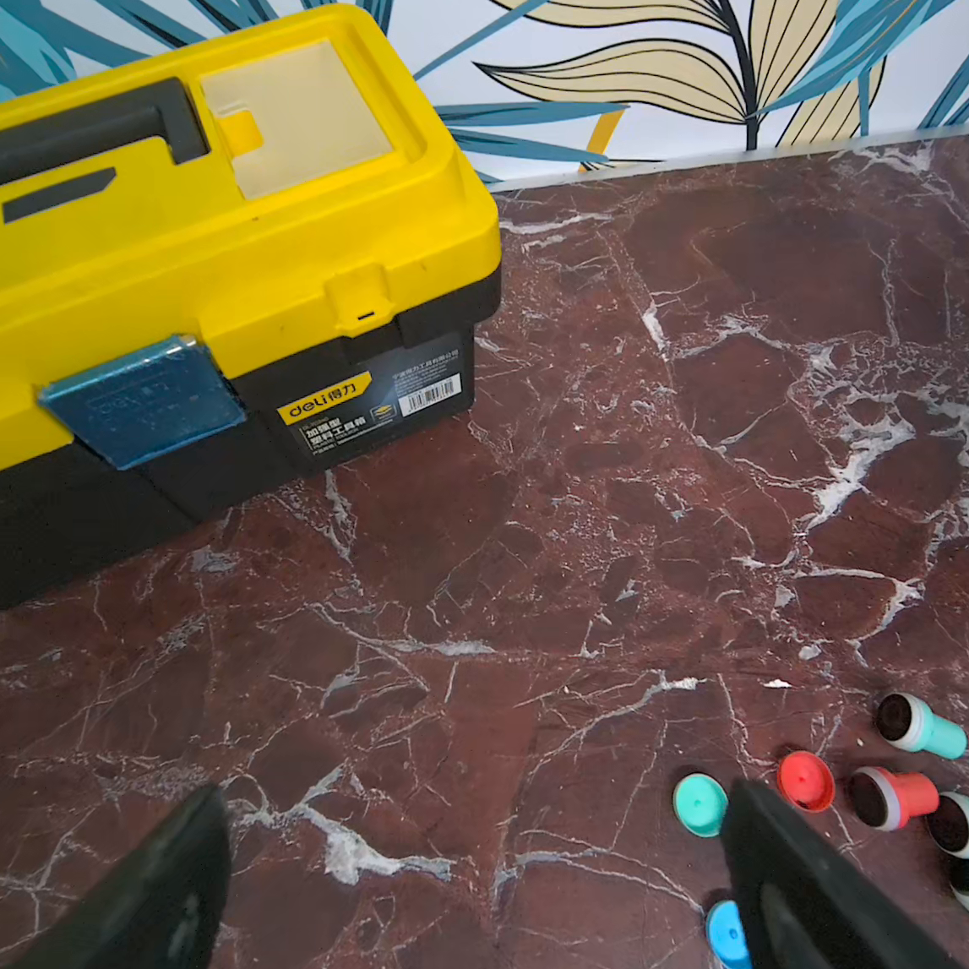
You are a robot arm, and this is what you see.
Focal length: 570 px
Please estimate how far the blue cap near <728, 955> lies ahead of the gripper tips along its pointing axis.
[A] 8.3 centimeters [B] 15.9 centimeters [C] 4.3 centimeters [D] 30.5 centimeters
A

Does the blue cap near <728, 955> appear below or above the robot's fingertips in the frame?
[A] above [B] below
B

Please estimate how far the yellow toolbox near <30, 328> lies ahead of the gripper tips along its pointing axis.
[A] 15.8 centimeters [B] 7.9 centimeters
A

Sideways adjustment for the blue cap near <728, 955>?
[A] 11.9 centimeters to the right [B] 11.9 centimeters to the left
A

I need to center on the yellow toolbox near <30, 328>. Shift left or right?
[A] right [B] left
B

